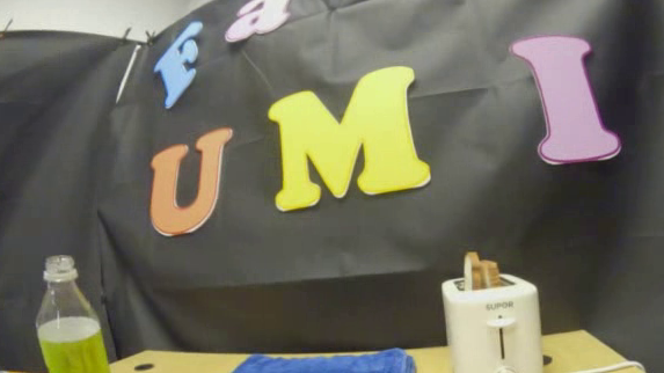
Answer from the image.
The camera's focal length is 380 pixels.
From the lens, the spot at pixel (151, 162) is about 43.9 inches away.
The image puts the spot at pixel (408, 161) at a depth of 28.5 inches.
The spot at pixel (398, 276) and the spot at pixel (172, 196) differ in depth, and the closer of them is the spot at pixel (398, 276).
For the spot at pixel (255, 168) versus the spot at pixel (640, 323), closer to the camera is the spot at pixel (640, 323).
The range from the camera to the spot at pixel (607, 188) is 20.4 inches.
